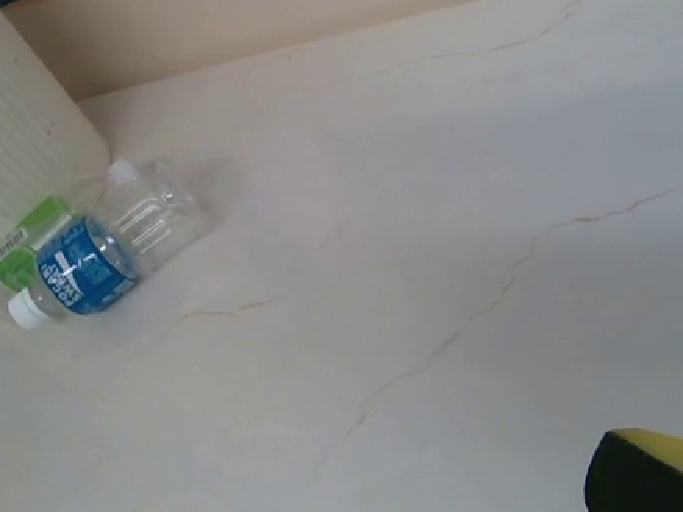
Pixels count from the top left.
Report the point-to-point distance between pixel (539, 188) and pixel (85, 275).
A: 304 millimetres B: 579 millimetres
A
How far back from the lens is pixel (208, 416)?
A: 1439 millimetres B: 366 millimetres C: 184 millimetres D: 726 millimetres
B
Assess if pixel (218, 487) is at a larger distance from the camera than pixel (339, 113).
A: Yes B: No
B
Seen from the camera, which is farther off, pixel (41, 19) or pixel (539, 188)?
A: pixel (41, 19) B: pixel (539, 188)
A
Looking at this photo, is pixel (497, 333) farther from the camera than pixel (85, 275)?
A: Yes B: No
B
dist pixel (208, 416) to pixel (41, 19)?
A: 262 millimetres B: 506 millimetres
B
